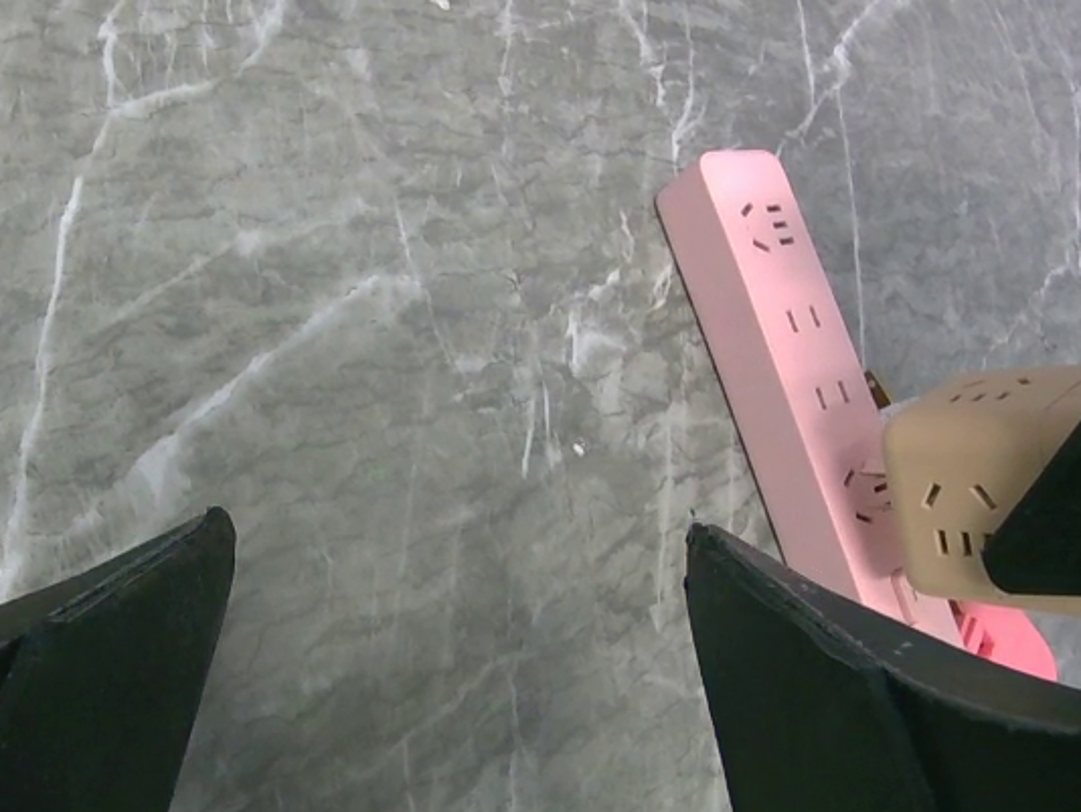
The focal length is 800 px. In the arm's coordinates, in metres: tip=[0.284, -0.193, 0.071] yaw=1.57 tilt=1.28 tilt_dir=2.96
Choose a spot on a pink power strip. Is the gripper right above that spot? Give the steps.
Pink power strip: pixel (762, 296)
Going straight down, the gripper lands at: (344, 583)
Gap right in the picture ≈ 0.127 m
Gap up in the picture ≈ 0.103 m
Picture right, in the arm's axes = (cos(yaw), sin(yaw)) = (cos(1.57), sin(1.57)) = (0.001, 1.000)
Picture up, in the arm's axes = (-sin(yaw), cos(yaw)) = (-1.000, 0.001)
Move = gap right × picture right + gap up × picture up = 0.127 × (0.001, 1.000) + 0.103 × (-1.000, 0.001) = (-0.103, 0.127) m
Goal = tip + move = (0.284, -0.193) + (-0.103, 0.127) = (0.181, -0.066) m
Distance to move = √((-0.103)² + 0.127²) = 0.164 m
Lined up (within 0.02 m)? 0.164 ≥ 0.02, so no
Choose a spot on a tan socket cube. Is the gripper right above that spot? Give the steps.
Tan socket cube: pixel (968, 446)
Going straight down, the gripper lands at: (344, 583)
Gap right in the picture ≈ 0.140 m
Gap up in the picture ≈ 0.037 m
Picture right, in the arm's axes = (cos(yaw), sin(yaw)) = (cos(1.57), sin(1.57)) = (0.001, 1.000)
Picture up, in the arm's axes = (-sin(yaw), cos(yaw)) = (-1.000, 0.001)
Move = gap right × picture right + gap up × picture up = 0.140 × (0.001, 1.000) + 0.037 × (-1.000, 0.001) = (-0.037, 0.140) m
Goal = tip + move = (0.284, -0.193) + (-0.037, 0.140) = (0.247, -0.053) m
Distance to move = √((-0.037)² + 0.140²) = 0.145 m
Lined up (within 0.02 m)? 0.145 ≥ 0.02, so no
